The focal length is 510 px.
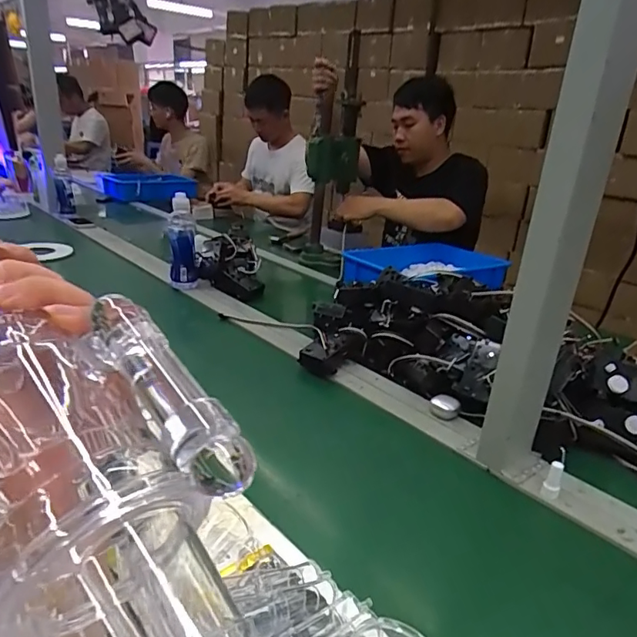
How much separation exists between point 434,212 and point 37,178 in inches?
67.82

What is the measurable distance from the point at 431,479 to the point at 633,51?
557mm

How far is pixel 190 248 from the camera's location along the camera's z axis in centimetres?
129.7

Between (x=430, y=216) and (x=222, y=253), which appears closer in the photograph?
(x=222, y=253)

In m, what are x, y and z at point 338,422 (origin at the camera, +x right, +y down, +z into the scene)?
(0.032, 0.165, 0.802)

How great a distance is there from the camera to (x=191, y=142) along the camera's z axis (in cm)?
268.4

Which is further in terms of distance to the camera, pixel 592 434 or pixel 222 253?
pixel 222 253

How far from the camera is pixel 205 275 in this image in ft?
4.40

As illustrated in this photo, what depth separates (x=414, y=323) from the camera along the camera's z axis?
924 millimetres

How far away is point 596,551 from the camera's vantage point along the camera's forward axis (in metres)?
0.60

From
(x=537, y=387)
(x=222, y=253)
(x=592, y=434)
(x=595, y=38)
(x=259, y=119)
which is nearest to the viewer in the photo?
(x=595, y=38)

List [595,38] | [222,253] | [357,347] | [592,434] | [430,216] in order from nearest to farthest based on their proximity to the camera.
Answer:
1. [595,38]
2. [592,434]
3. [357,347]
4. [222,253]
5. [430,216]

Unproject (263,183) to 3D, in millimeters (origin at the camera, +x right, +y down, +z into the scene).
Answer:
(-240, -588, 2273)

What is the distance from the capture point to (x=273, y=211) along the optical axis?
2270 millimetres

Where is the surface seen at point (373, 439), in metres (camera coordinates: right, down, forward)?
(0.084, 0.186, 0.776)

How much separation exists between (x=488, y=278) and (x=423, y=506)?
880mm

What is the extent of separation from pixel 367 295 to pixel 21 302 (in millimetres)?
890

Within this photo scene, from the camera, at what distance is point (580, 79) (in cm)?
52.7

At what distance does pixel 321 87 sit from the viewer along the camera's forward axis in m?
1.49

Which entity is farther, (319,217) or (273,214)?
(273,214)

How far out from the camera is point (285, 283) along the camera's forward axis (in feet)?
5.50

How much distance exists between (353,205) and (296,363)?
2.312 feet

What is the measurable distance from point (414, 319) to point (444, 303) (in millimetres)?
59
